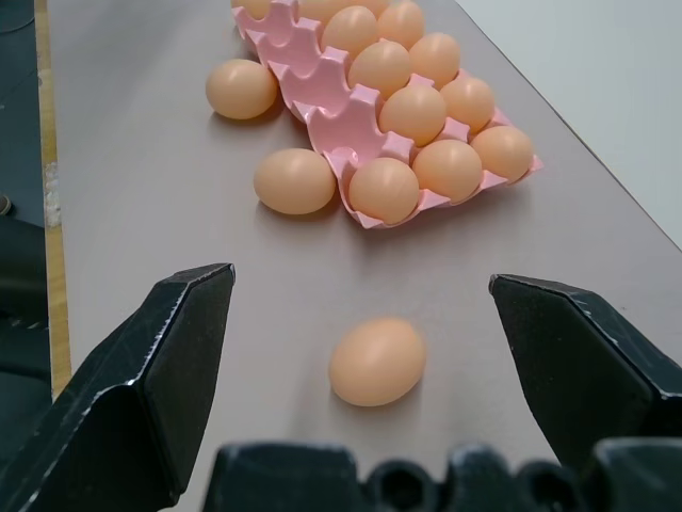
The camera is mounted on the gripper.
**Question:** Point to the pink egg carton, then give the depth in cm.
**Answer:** column 338, row 133, 27.0 centimeters

